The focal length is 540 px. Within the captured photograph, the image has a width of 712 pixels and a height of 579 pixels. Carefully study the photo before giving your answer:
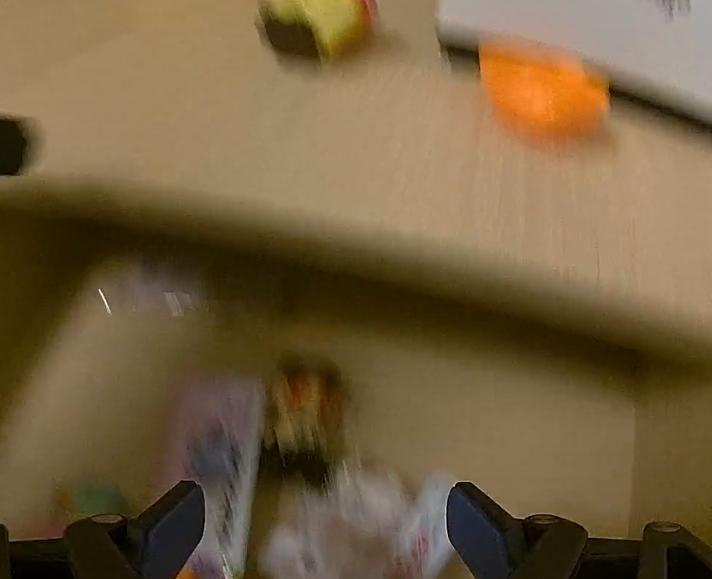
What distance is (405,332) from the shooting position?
31.6 cm

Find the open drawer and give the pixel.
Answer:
[679,440]

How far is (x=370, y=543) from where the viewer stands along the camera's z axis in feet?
0.771

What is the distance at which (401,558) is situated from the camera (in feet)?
0.753

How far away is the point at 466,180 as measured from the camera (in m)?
0.217

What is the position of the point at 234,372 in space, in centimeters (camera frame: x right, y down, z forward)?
(-6.6, 4.4, 29.6)

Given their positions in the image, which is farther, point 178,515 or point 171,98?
point 171,98

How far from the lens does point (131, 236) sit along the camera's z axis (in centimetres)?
35.0

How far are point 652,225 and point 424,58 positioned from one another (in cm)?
14.9

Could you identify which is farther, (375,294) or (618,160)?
(375,294)

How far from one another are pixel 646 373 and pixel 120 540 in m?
0.293

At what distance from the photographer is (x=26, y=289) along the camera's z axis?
0.944 ft

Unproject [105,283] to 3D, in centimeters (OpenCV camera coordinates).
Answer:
(-15.7, -0.7, 32.8)

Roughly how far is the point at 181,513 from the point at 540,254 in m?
0.150

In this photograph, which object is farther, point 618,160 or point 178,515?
point 618,160

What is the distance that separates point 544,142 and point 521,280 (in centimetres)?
8.6

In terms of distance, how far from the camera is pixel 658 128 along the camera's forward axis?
0.264 meters

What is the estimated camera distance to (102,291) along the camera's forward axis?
324mm
